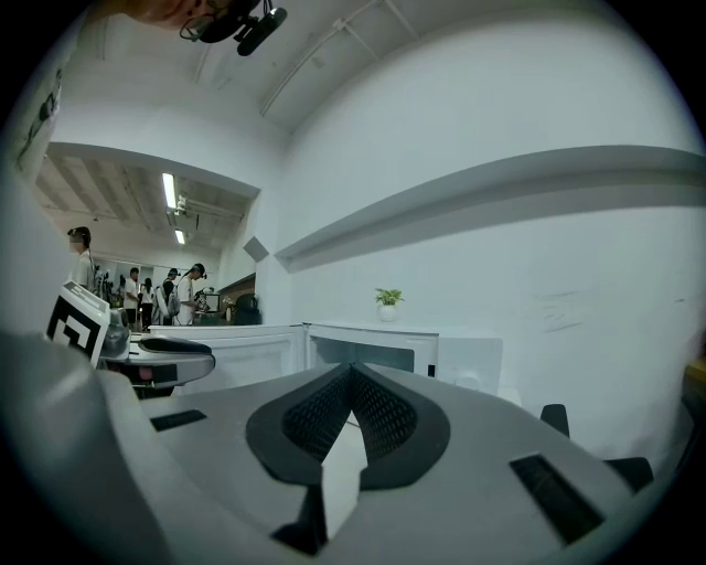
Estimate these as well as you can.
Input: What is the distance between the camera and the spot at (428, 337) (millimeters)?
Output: 266mm
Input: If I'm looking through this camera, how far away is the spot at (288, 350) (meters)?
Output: 0.393m
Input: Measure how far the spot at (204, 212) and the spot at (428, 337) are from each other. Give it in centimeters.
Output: 453.4cm
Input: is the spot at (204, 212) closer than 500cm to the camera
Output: Yes
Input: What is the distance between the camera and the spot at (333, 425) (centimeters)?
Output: 7.9cm
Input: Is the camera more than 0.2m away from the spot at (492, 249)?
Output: Yes
